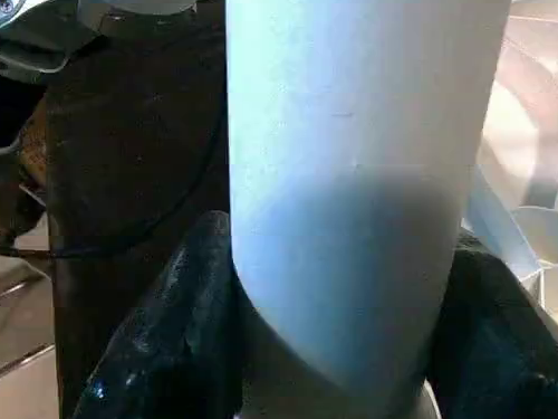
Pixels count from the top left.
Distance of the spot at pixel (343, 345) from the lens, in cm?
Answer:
7.1 cm.
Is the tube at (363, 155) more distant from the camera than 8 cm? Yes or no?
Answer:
No.
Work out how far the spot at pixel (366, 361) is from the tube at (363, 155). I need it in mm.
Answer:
35 mm.
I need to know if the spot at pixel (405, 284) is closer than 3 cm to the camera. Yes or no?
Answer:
No.
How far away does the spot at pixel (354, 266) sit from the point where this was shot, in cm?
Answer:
6.5 cm.
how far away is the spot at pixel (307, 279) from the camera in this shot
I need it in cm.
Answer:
6.7 cm.
